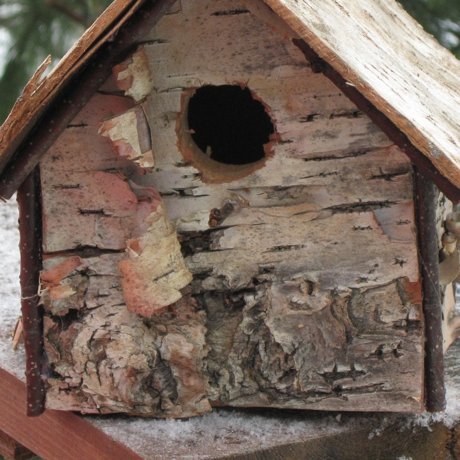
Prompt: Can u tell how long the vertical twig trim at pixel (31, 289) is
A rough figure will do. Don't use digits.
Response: Nine centimetres

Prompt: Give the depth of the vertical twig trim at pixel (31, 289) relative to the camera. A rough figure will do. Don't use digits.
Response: Forty-nine centimetres

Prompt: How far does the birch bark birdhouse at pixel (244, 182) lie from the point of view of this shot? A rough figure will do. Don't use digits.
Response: Forty-seven centimetres

